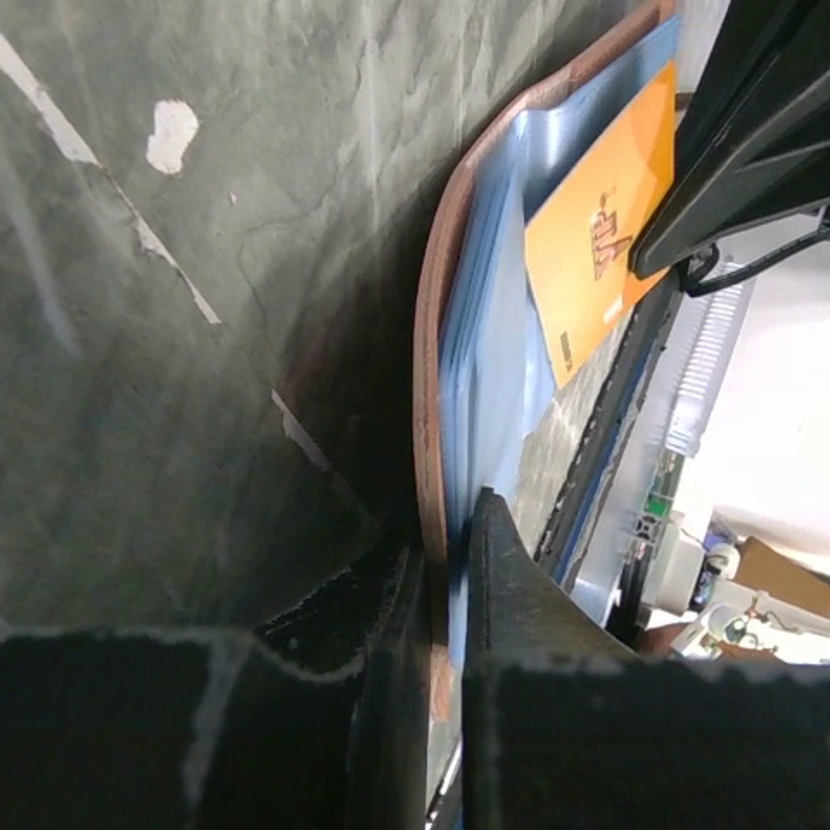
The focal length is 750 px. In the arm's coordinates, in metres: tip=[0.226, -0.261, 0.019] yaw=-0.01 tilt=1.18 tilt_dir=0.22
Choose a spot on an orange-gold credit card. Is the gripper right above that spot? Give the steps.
Orange-gold credit card: pixel (587, 223)
Going straight down, the gripper lands at: (404, 489)
Gap right in the picture ≈ 0.064 m
Gap up in the picture ≈ 0.035 m
Picture right, in the arm's axes = (cos(yaw), sin(yaw)) = (cos(-0.01), sin(-0.01)) = (1.000, -0.010)
Picture up, in the arm's axes = (-sin(yaw), cos(yaw)) = (0.010, 1.000)
Move = gap right × picture right + gap up × picture up = 0.064 × (1.000, -0.010) + 0.035 × (0.010, 1.000) = (0.064, 0.034) m
Goal = tip + move = (0.226, -0.261) + (0.064, 0.034) = (0.290, -0.227) m
Length of the move = √(0.064² + 0.034²) = 0.072 m
Lined up (within 0.02 m)? 0.072 ≥ 0.02, so no
